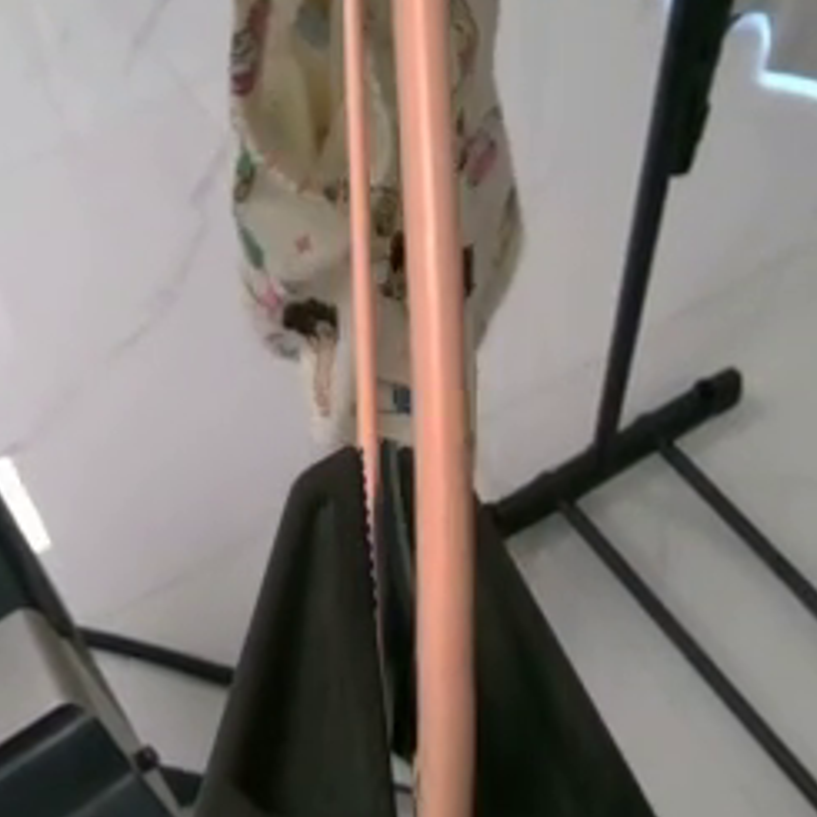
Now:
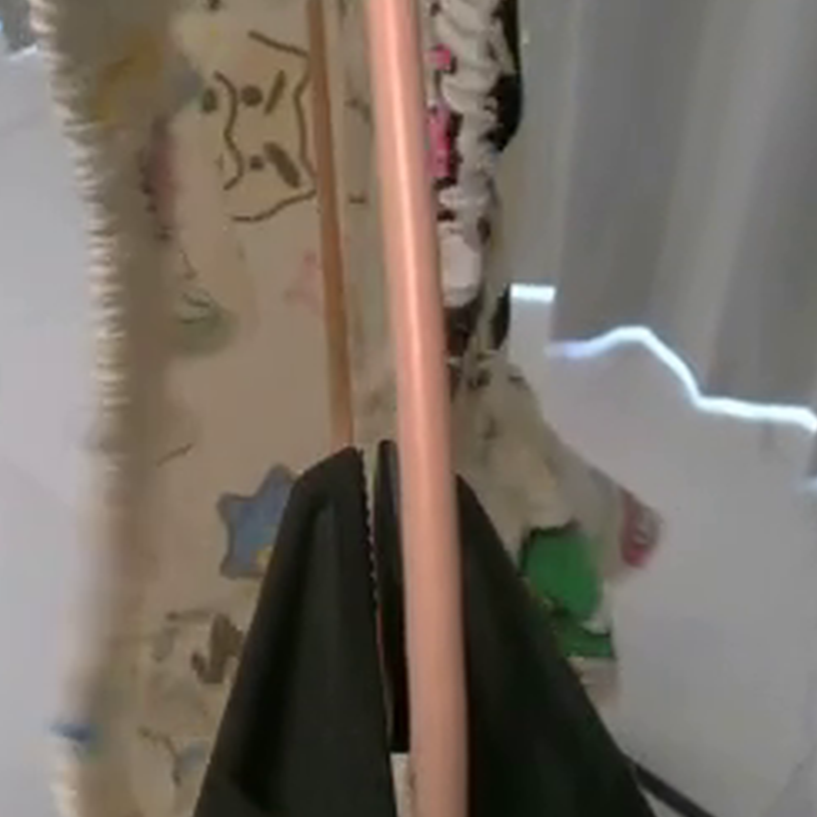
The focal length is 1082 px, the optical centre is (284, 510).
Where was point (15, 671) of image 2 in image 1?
[222, 376]
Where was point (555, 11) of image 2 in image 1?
out of view
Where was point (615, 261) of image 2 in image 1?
out of view
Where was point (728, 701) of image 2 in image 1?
out of view
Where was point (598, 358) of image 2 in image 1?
out of view
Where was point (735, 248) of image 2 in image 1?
out of view
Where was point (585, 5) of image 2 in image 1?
out of view
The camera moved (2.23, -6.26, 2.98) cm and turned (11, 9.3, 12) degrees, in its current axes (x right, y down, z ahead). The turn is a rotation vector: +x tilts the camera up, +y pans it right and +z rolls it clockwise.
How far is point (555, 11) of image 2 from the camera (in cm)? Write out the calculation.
Same point in image 1: out of view, so can't triangulate
Estimated depth ≈ 125.2 cm
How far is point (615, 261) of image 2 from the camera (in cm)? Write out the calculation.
Same point in image 1: out of view, so can't triangulate
Estimated depth ≈ 143.3 cm
